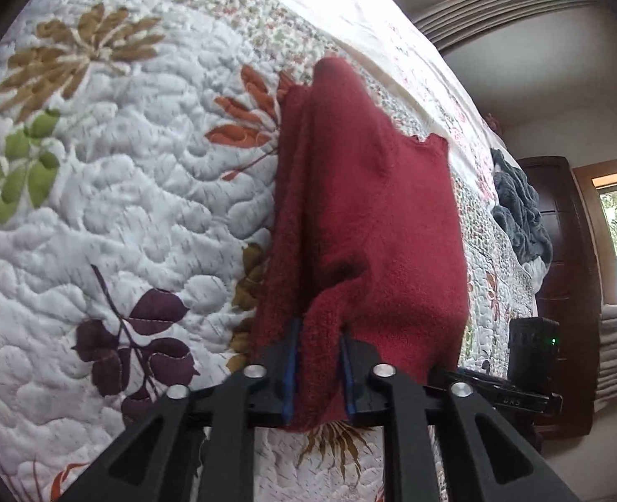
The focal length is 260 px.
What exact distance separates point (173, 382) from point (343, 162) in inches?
5.86

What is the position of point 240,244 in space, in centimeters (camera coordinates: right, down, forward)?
(-3.8, -0.4, 13.9)

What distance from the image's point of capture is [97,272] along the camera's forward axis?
0.079 meters

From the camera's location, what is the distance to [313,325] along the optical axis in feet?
0.338

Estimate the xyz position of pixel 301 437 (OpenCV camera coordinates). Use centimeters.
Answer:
(-0.5, 12.2, 13.5)

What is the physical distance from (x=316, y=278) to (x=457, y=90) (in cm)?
113.3

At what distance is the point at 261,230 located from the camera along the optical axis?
15.2cm

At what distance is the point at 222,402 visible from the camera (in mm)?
61

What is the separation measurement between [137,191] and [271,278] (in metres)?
0.083

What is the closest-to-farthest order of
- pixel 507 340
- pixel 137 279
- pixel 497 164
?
pixel 137 279
pixel 507 340
pixel 497 164

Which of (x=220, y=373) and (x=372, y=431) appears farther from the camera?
(x=372, y=431)

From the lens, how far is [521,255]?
0.819 meters

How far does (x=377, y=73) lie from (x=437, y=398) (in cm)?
45.6

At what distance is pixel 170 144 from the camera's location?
0.114 m

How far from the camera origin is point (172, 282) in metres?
0.107

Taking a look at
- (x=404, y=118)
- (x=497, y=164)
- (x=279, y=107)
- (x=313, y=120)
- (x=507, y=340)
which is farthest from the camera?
(x=497, y=164)

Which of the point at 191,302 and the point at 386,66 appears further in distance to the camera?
the point at 386,66

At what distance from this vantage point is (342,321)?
0.351ft

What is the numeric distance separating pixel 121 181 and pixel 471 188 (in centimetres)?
68.7

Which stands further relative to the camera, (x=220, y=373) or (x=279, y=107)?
(x=279, y=107)

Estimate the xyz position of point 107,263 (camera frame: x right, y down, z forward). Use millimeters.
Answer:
(-86, 4, 84)

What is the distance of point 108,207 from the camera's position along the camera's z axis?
88mm

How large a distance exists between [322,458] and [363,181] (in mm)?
193
